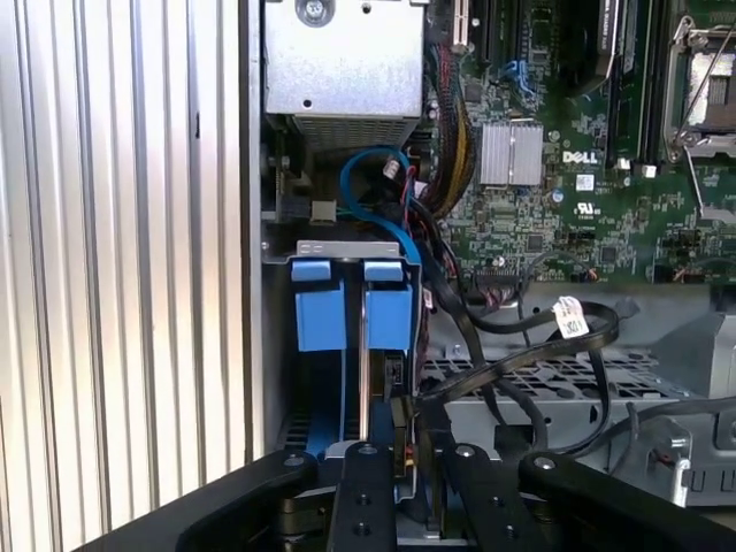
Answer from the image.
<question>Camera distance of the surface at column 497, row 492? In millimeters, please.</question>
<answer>92 mm</answer>
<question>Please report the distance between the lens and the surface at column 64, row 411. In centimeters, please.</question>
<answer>35.9 cm</answer>
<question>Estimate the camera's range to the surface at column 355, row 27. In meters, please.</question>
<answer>0.176 m</answer>
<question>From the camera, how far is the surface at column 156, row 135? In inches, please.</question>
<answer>13.3 in</answer>
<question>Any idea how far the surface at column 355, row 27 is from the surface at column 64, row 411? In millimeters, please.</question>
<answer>362 mm</answer>
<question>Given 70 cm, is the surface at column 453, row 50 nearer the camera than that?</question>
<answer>yes</answer>
